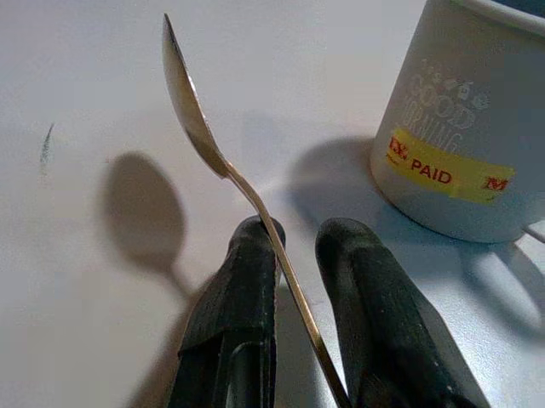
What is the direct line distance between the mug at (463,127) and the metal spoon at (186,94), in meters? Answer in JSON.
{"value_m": 0.085}
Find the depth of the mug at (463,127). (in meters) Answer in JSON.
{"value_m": 0.106}
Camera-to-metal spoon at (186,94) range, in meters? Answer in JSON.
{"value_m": 0.105}
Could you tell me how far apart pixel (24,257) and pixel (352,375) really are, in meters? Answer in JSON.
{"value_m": 0.114}
